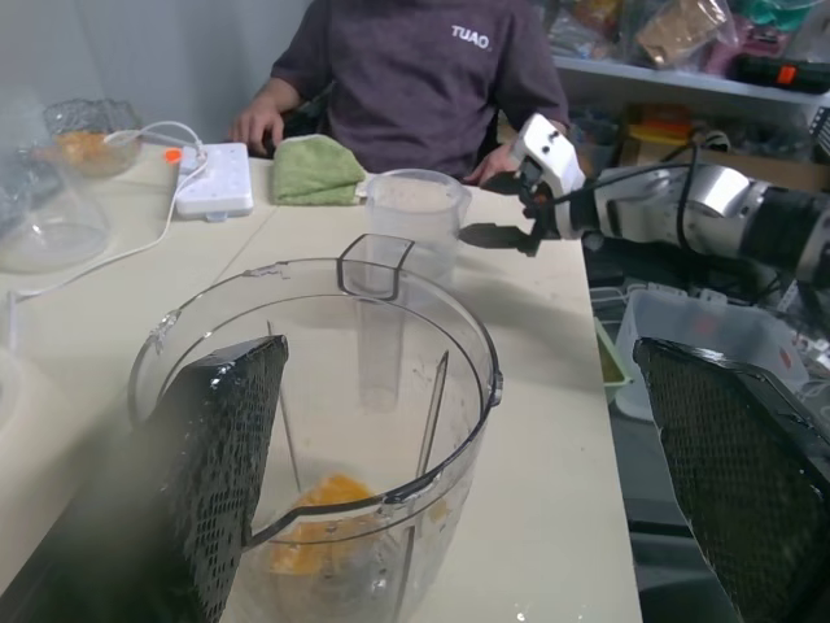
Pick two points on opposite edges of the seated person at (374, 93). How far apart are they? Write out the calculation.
Real size ≈ 63.2 cm
Endpoints: (257, 93), (564, 93)
Size in pixels = 564 − 257 = 307 px
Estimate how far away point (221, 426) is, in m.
0.067
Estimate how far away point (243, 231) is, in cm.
60.6
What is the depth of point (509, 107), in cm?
101.9
